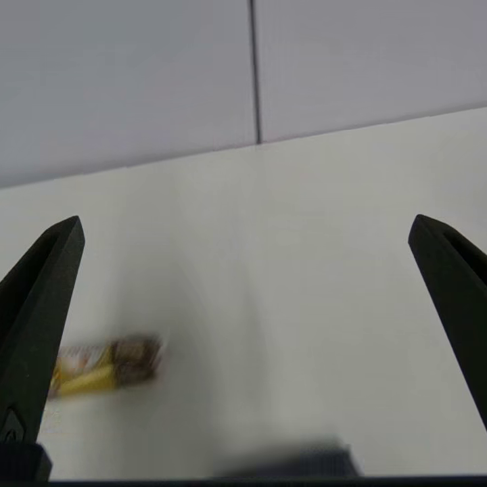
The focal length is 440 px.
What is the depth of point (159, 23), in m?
0.428
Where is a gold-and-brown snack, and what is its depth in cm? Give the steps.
Pixel: (105, 364)
Endpoints: (100, 345), (108, 390)
Apparent size = sqrt((108 - 100)**2 + (390 - 345)**2) = 46 px
Real size ~ 3.7 cm
Depth = focal length * real size / apparent size = 440 * 3.7 / 46 = 35.4 cm
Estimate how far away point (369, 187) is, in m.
0.476
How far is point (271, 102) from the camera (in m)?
0.510
